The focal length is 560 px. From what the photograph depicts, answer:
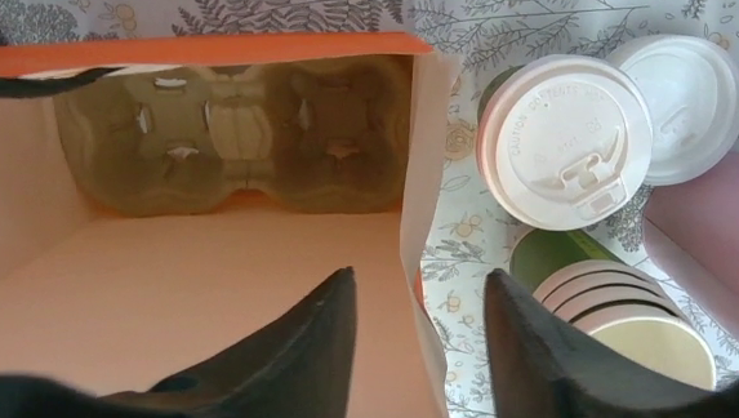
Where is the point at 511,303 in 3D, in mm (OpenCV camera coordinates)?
(29, 19, 111)

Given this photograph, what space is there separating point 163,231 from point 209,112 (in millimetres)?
78

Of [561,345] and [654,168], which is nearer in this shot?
[561,345]

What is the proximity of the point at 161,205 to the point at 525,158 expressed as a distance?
0.232 meters

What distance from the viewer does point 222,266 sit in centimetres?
30.6

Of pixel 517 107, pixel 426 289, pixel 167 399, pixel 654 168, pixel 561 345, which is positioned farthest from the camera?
pixel 426 289

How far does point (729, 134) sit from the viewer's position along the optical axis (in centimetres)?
33.6

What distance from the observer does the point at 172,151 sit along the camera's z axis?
0.395 metres

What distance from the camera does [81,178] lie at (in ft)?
1.187

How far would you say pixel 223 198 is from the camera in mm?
367

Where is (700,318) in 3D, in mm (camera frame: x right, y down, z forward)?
(270, 89, 428)

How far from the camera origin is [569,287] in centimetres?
29.3

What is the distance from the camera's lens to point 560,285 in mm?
300

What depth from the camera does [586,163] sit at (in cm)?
27.2

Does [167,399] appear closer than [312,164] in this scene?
Yes

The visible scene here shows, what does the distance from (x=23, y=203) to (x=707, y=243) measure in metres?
0.388

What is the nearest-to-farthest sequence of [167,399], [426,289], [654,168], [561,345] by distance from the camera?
1. [167,399]
2. [561,345]
3. [654,168]
4. [426,289]

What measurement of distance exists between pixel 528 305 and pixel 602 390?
0.045m

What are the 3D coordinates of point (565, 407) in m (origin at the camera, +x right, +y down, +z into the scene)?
(0.022, 0.022, 0.061)

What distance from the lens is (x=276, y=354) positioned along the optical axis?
9.0cm

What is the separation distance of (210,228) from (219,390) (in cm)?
29.0

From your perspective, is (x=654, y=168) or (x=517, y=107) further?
(x=654, y=168)

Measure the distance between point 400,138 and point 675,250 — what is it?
0.200m
